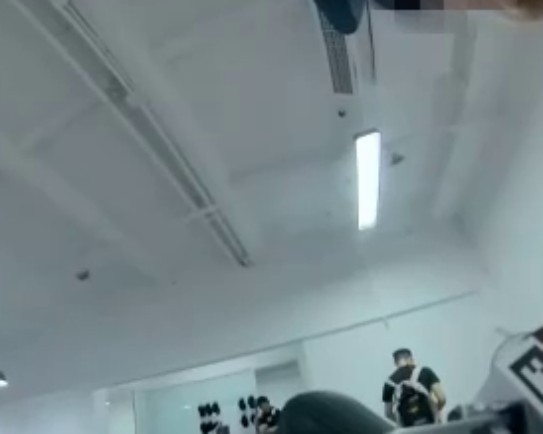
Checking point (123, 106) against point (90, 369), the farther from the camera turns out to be point (90, 369).
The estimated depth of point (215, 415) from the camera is 4.75 m.
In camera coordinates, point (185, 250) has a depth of 4.07 m.
